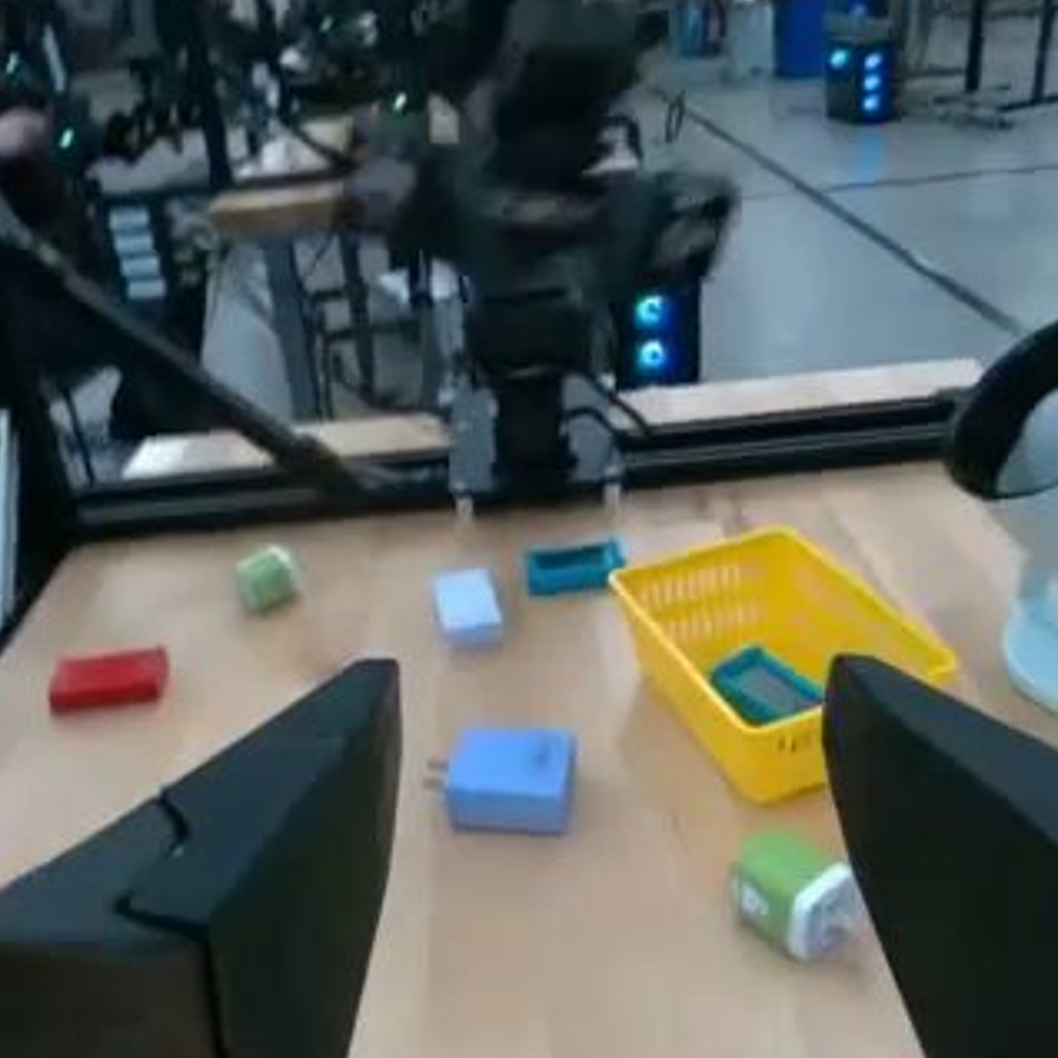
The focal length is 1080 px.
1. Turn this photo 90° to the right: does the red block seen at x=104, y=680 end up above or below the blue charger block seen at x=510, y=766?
above
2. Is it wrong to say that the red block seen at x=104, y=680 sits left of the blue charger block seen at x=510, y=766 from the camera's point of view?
no
